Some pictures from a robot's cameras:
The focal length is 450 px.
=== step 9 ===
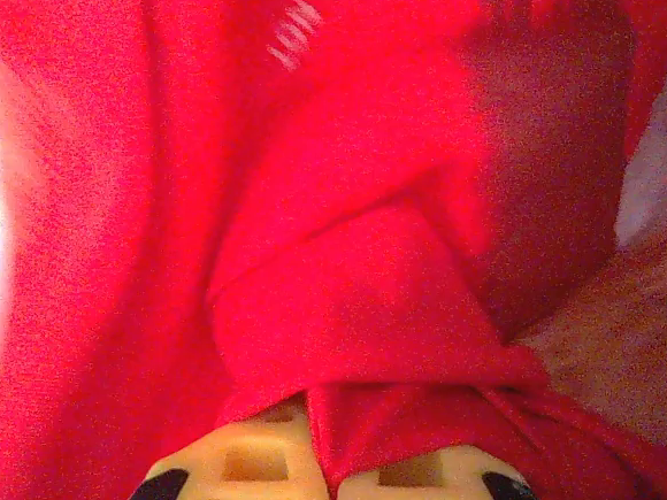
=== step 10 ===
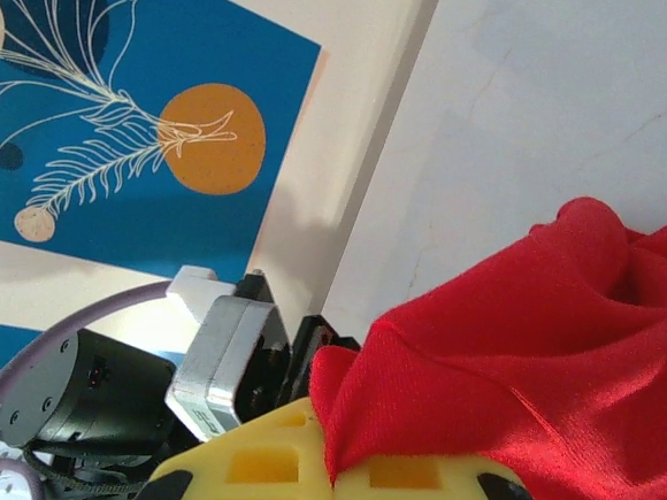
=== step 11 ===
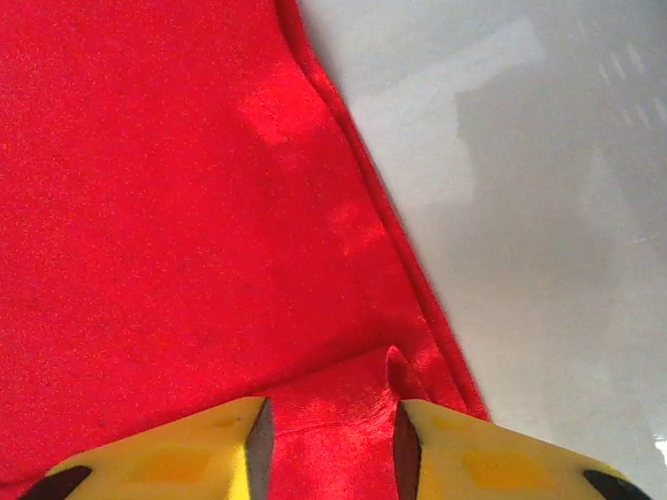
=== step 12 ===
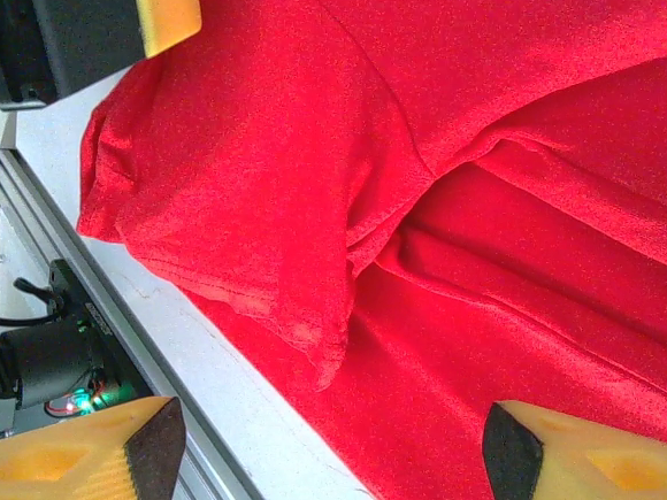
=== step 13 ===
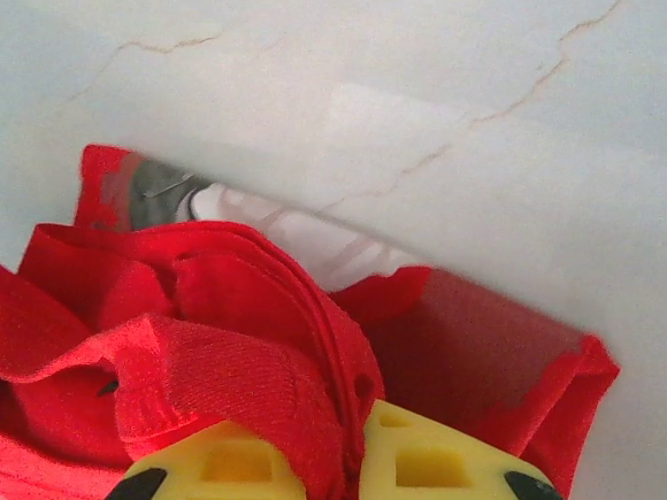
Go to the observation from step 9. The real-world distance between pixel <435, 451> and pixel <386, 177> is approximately 5.0 cm.
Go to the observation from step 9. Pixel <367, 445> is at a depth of 6.5 cm.
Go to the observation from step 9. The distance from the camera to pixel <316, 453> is 6.7 cm.
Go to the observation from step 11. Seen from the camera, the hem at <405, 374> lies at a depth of 12.3 cm.
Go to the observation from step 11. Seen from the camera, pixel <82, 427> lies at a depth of 18.1 cm.
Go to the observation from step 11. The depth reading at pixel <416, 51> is 10.4 cm.
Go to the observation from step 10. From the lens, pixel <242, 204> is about 71.0 cm away.
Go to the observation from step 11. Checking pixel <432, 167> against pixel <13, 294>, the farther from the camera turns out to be pixel <13, 294>.
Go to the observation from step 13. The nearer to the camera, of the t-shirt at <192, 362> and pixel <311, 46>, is the t-shirt at <192, 362>.
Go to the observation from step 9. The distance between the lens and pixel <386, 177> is 9.0 cm.
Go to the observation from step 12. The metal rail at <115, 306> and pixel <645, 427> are 35.7 cm apart.
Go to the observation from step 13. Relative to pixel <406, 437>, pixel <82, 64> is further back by 18.7 cm.
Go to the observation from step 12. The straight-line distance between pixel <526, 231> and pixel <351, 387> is 9.6 cm.
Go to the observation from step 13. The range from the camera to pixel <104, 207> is 22.5 cm.
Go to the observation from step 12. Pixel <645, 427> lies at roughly 12.0 cm from the camera.
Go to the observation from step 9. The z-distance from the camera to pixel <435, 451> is 6.8 cm.
